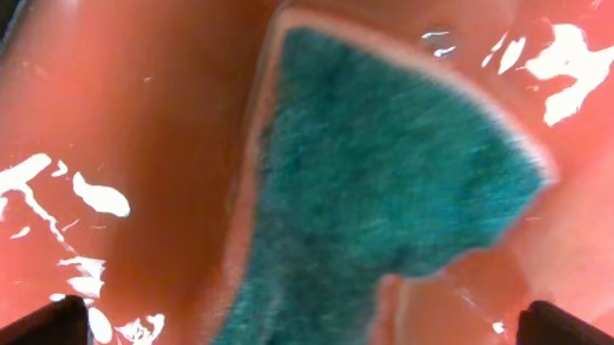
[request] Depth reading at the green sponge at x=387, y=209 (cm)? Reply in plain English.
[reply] The green sponge at x=387, y=209 sits about 9.0 centimeters away.
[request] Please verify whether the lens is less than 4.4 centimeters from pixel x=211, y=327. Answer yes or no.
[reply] no
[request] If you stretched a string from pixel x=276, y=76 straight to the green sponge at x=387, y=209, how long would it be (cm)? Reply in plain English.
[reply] 3.4 centimeters or so.
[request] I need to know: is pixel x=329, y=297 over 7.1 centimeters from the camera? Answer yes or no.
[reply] yes
